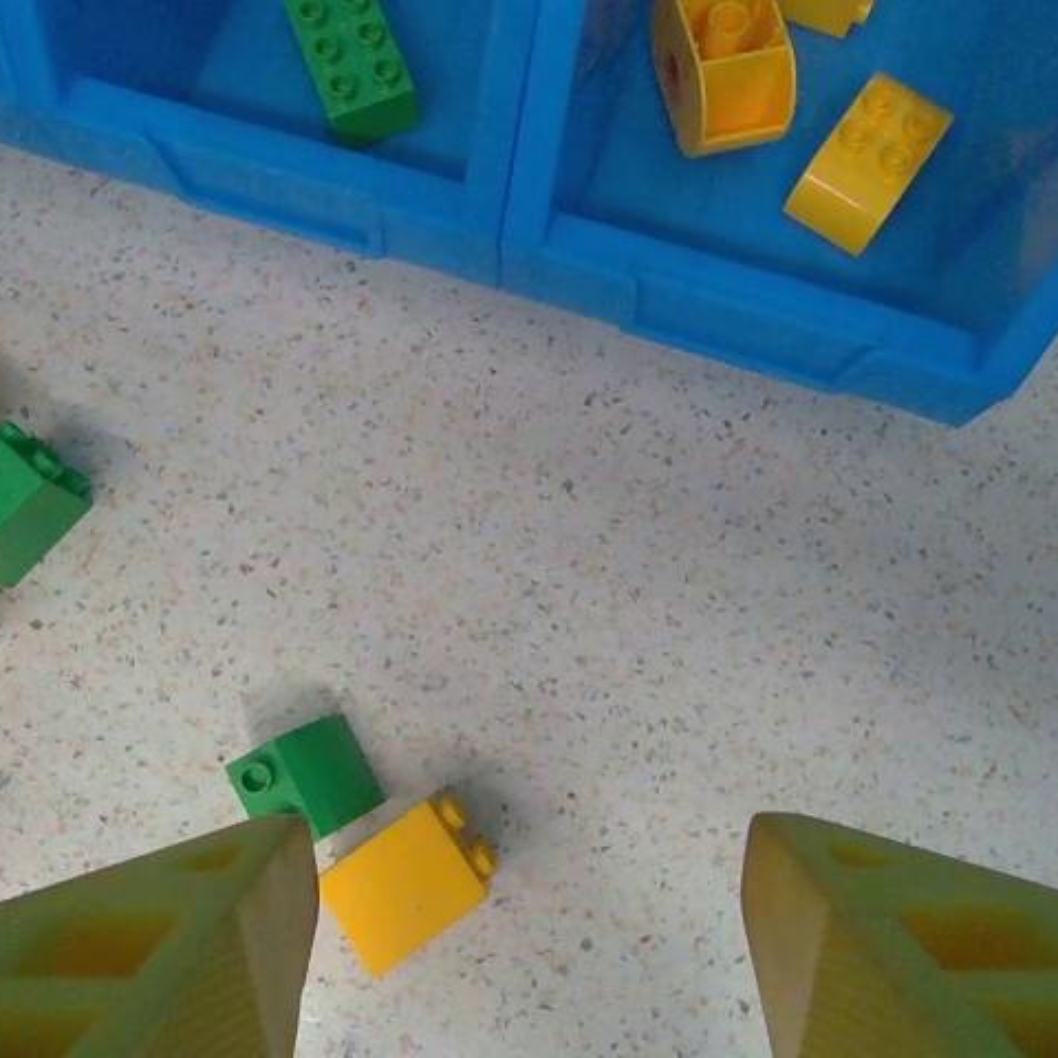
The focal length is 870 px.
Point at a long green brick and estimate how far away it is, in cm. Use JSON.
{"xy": [349, 60], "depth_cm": 29.8}
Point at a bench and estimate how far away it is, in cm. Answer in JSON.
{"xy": [688, 571], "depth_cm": 28.5}
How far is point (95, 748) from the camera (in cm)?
27.3
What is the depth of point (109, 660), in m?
0.279
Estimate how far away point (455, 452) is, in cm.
29.3
